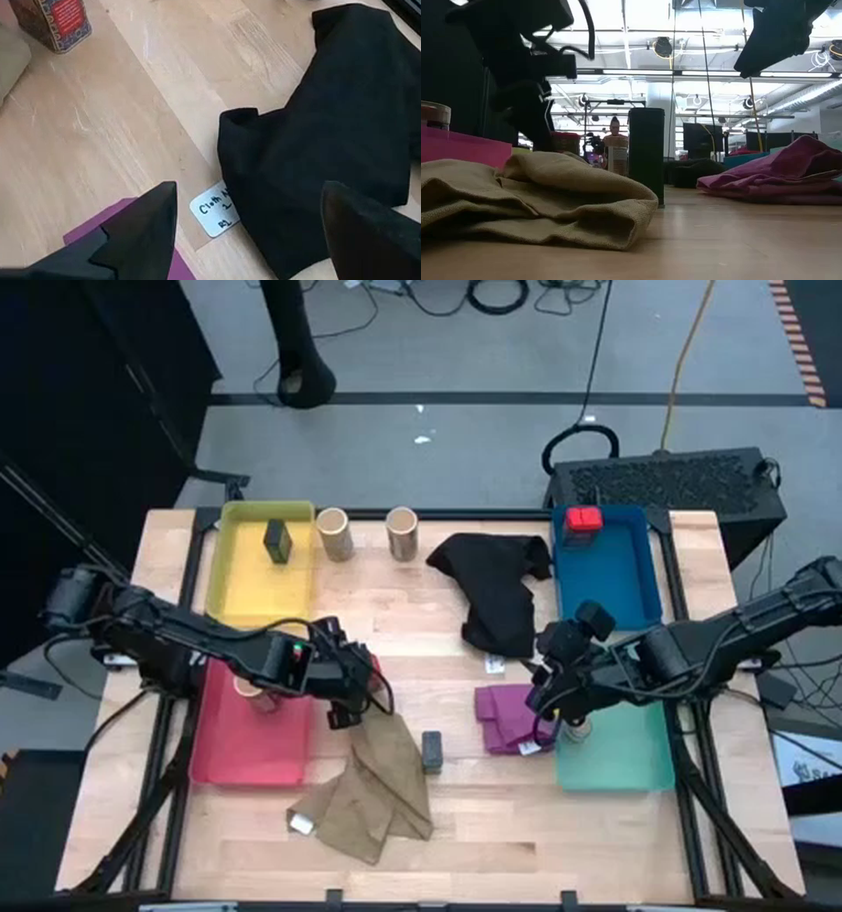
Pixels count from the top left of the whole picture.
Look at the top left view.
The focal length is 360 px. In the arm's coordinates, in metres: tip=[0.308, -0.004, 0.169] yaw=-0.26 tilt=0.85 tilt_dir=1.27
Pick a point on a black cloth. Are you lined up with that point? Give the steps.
Black cloth: at (358, 131)
Going straight down, the gripper lands at: (218, 271)
Error right in the picture ≈ 0.114 m
Error up in the picture ≈ 0.108 m
Picture right, in the arm's axes = (cos(yaw), sin(yaw)) = (cos(-0.26), sin(-0.26)) = (0.966, -0.257)
Picture up, in the arm's axes = (-sin(yaw), cos(yaw)) = (0.257, 0.966)
Move = error right · picture right + error up · picture up = 0.114 · (0.966, -0.257) + 0.108 · (0.257, 0.966) = (0.138, 0.075) m
Target = tip + move = (0.308, -0.004) + (0.138, 0.075) = (0.446, 0.071) m
Length of the move = √(0.138² + 0.075²) = 0.157 m
Lined up (within 0.02 m)? 0.157 ≥ 0.02, so no
